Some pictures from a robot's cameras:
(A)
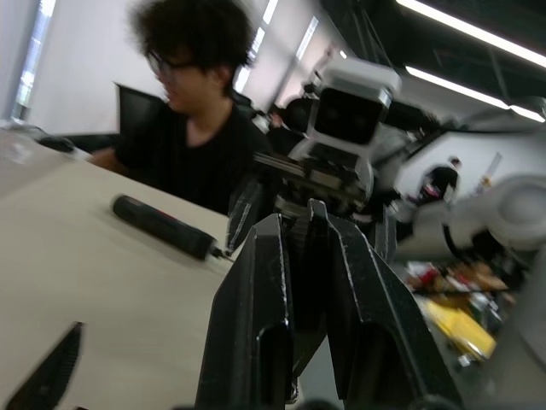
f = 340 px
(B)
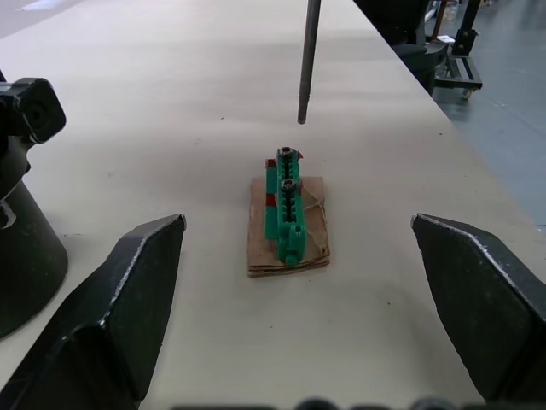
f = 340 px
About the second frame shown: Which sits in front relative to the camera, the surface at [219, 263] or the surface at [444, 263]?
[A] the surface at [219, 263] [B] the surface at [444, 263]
B
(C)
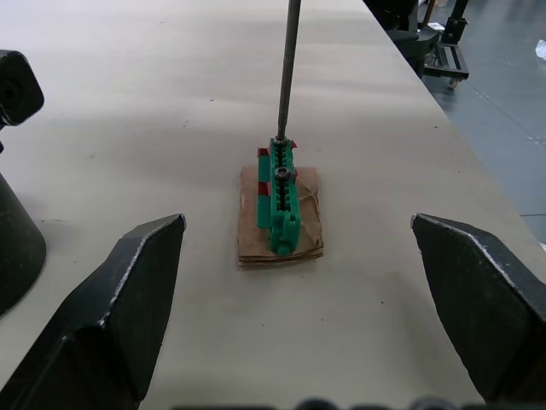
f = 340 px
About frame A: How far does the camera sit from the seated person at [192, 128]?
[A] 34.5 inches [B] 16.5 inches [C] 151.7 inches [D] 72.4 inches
A
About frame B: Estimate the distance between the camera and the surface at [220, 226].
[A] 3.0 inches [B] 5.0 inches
B
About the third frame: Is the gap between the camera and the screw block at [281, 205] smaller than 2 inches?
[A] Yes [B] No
B
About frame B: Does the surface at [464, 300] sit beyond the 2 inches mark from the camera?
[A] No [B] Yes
B
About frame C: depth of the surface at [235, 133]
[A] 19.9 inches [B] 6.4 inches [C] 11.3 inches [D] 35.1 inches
B
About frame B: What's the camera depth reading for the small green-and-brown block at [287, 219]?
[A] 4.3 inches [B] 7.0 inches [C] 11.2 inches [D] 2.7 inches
A
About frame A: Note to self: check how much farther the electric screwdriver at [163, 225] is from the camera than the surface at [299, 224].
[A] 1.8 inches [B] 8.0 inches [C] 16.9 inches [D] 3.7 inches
C
